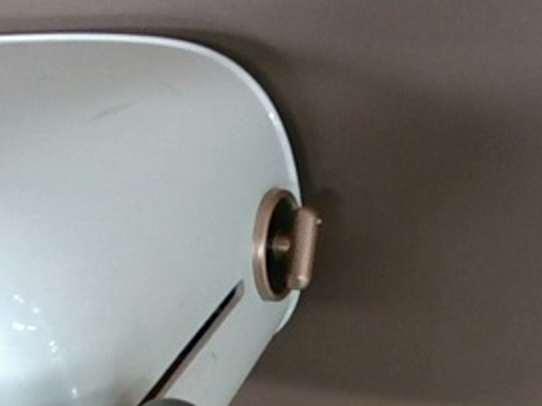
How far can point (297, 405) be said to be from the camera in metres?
0.35

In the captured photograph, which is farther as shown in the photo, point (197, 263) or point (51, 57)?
point (51, 57)

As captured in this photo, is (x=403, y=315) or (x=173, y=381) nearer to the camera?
(x=173, y=381)

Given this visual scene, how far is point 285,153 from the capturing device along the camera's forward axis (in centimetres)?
28.6

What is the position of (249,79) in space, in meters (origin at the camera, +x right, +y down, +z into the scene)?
(-0.008, -0.044, 0.276)

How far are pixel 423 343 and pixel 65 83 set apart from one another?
174 millimetres

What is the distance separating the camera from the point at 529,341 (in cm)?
29.7

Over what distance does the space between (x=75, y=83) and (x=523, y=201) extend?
0.16 metres

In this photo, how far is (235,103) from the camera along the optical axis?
0.869 feet

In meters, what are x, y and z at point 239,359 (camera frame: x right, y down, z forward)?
(-0.010, 0.051, 0.249)

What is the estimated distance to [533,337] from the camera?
0.970ft

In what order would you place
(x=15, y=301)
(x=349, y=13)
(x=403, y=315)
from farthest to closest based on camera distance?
(x=403, y=315) → (x=349, y=13) → (x=15, y=301)

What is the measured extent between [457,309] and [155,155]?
0.14 m

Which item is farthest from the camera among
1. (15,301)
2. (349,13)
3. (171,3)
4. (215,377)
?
(171,3)

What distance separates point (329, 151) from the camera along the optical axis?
0.29m

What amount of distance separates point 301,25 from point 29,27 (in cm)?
11.7

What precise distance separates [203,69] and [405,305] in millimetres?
124

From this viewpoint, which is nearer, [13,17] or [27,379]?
[27,379]

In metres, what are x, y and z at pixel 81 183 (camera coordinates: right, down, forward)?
(-0.049, -0.005, 0.196)

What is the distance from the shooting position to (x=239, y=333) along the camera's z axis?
0.25 m

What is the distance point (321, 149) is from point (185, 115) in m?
0.07

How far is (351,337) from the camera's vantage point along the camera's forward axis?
0.33 m

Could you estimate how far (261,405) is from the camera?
1.180ft
